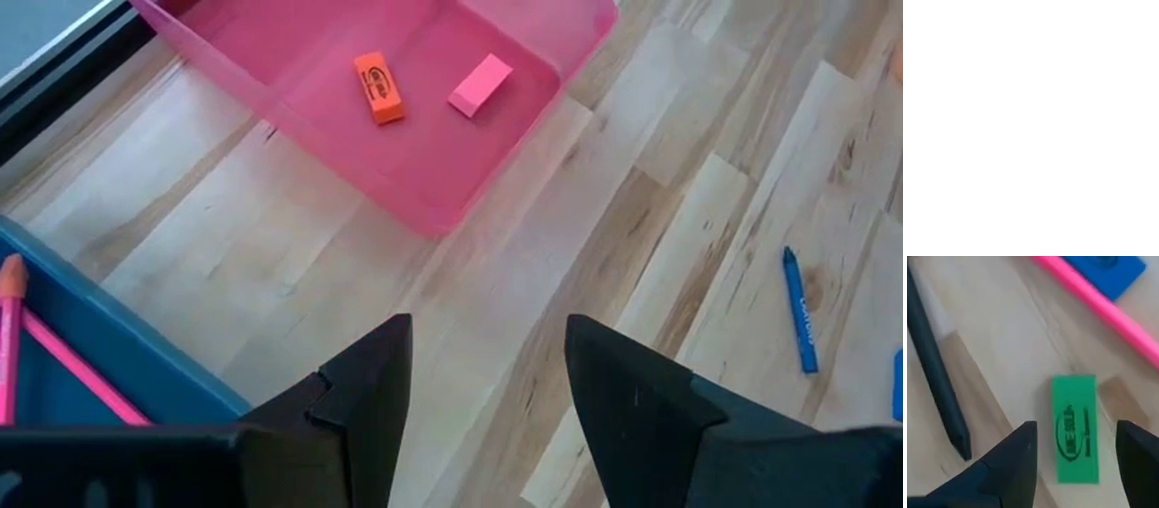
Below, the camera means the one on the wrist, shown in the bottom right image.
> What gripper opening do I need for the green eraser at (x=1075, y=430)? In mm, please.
approximately 20 mm
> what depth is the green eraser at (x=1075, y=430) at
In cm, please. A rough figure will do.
approximately 14 cm
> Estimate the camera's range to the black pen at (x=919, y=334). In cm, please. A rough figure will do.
approximately 14 cm
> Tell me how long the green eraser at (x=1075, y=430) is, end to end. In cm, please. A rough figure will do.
approximately 5 cm
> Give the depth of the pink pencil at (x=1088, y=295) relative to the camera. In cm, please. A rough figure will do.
approximately 13 cm
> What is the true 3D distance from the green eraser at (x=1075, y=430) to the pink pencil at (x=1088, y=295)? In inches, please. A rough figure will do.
approximately 2 in
